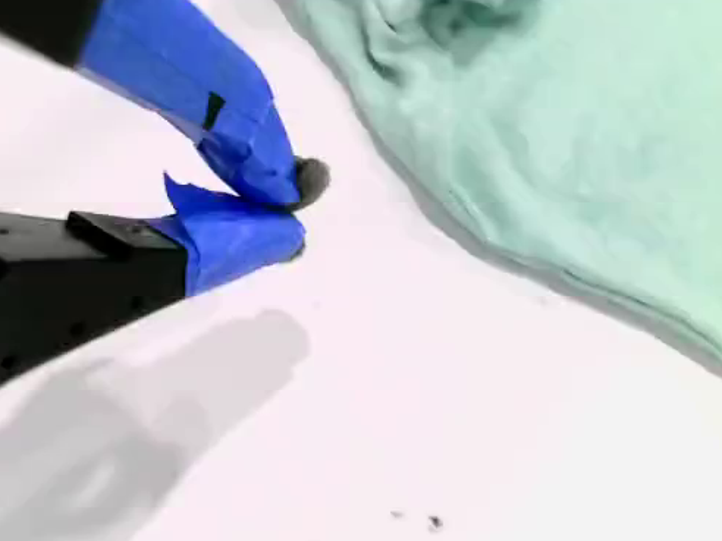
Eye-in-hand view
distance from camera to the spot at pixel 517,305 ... 176 mm
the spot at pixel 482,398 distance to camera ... 163 mm
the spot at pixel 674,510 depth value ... 149 mm
